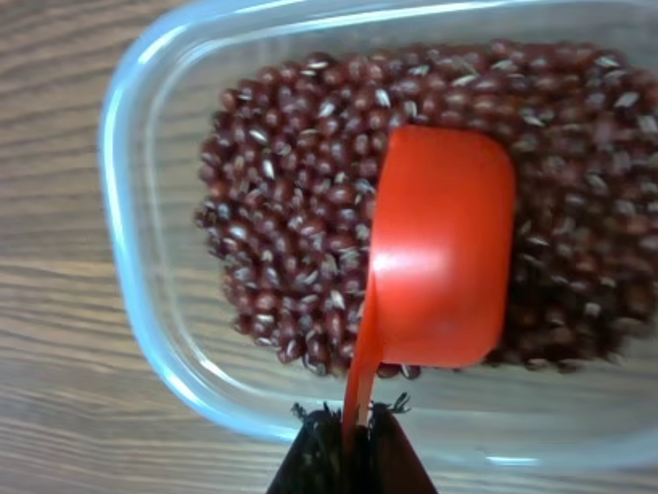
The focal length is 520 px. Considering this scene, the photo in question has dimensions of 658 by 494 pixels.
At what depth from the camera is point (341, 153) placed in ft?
0.49

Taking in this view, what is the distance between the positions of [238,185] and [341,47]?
0.07m

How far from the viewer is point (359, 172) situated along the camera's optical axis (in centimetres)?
14.7

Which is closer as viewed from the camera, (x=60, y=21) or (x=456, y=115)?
(x=456, y=115)

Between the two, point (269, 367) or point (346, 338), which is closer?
point (346, 338)

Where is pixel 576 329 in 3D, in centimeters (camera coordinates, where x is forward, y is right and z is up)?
(14.3, 7.0, -2.3)

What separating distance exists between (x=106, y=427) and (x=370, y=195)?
197 mm

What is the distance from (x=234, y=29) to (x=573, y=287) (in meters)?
0.15

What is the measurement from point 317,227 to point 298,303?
2.4 cm

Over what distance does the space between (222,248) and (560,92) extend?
0.351 ft

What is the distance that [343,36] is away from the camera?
18.3cm

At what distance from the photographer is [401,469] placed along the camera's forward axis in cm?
6.9

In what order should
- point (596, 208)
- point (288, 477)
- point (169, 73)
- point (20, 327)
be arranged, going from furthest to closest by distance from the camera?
point (20, 327), point (169, 73), point (596, 208), point (288, 477)

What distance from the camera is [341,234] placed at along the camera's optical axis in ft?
0.49

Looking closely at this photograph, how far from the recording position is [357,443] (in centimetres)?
8.0

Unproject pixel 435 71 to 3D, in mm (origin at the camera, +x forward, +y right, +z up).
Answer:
(141, 29, 48)

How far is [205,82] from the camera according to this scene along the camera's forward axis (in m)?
0.20

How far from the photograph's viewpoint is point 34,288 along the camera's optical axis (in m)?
0.26

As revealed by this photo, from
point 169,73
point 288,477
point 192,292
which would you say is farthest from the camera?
point 192,292

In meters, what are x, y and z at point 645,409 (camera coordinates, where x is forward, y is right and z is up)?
(0.180, 0.115, -0.059)

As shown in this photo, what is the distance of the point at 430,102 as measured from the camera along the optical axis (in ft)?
0.47

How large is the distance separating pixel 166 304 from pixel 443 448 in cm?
13.3

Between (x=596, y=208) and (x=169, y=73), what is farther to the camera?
(x=169, y=73)
